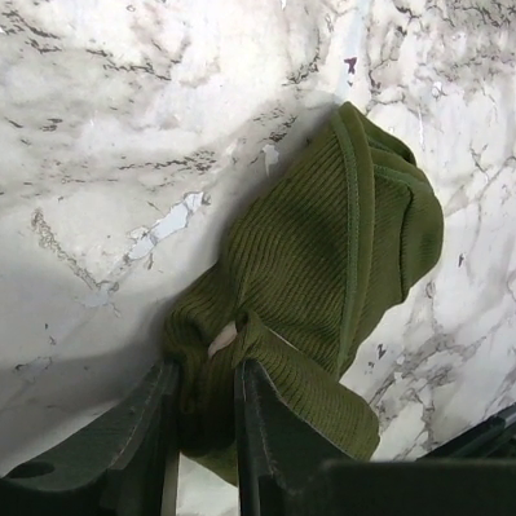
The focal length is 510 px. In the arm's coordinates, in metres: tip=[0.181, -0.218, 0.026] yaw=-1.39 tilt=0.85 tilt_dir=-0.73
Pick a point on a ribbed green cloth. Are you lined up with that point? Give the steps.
Ribbed green cloth: pixel (329, 250)
Where the gripper would land if lowered vertically: (208, 373)
Offset right in the image: about 0.041 m
Offset up in the image: about 0.031 m
Image right, in the arm's axes = (cos(yaw), sin(yaw)) = (cos(-1.39), sin(-1.39)) = (0.180, -0.984)
Image up, in the arm's axes = (-sin(yaw), cos(yaw)) = (0.984, 0.180)
Move = offset right * image right + offset up * image up = 0.041 * (0.180, -0.984) + 0.031 * (0.984, 0.180) = (0.038, -0.035) m
Goal = tip + move = (0.181, -0.218) + (0.038, -0.035) = (0.219, -0.253) m
Length of the move = sqrt(0.038^2 + (-0.035)^2) = 0.052 m
Lined up (within 0.02 m)? 0.052 >= 0.02, so no
